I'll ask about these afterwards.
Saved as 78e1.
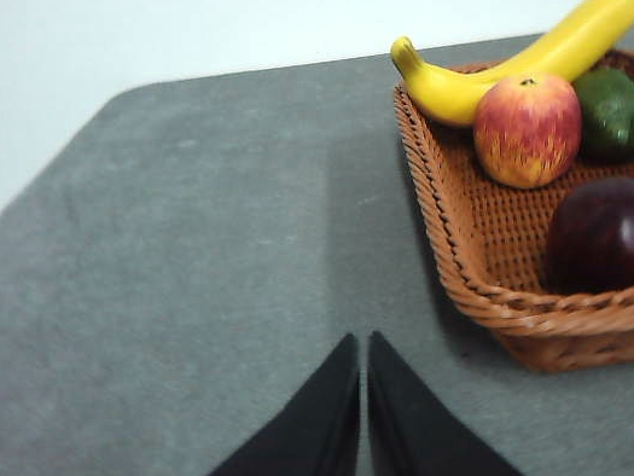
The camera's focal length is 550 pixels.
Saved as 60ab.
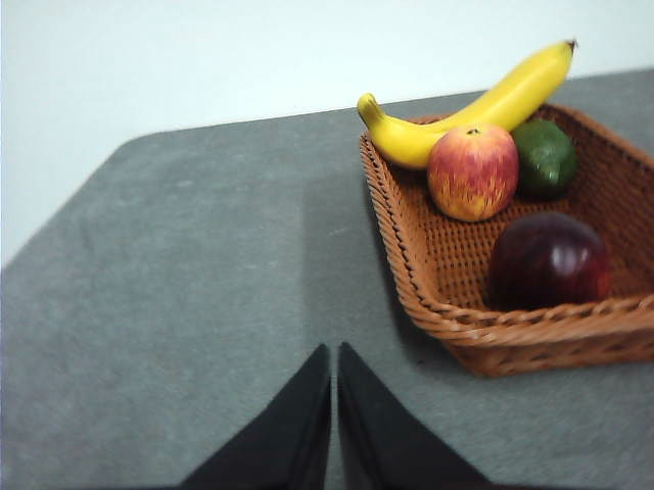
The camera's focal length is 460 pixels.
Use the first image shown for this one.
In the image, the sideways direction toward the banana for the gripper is right.
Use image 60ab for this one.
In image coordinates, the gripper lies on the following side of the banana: left.
